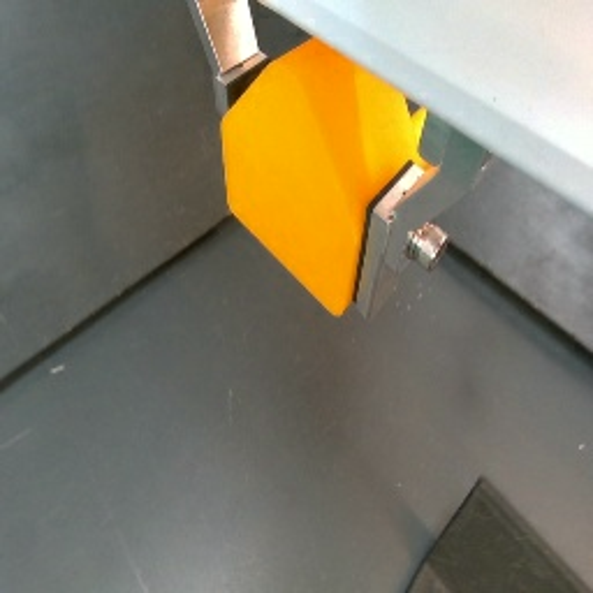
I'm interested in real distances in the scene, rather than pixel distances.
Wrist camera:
Q1. distance between the point at [158, 281] and the point at [390, 348]?
A1. approx. 0.162 metres

Q2. distance between the point at [522, 570] and the point at [420, 378]?
A2. approx. 0.089 metres

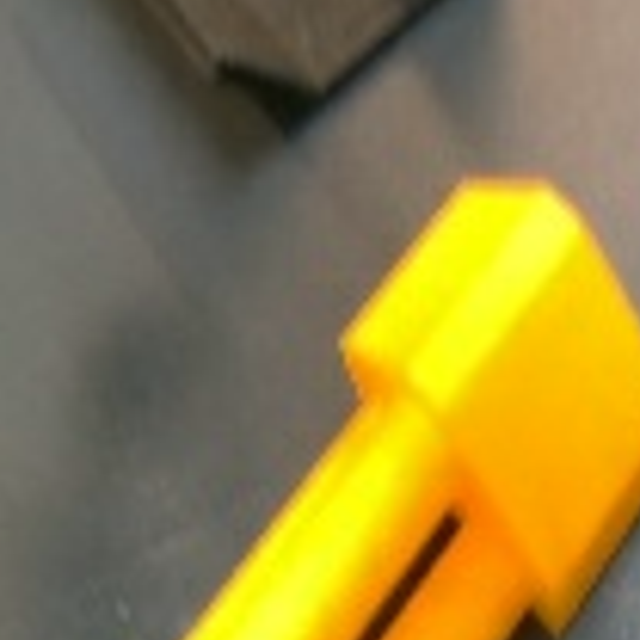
Q3. distance between the point at [138, 298] and the point at [427, 446]?
A3. approx. 0.112 metres

Q4. distance between the point at [513, 464] and the point at [316, 581]?
A4. approx. 0.040 metres

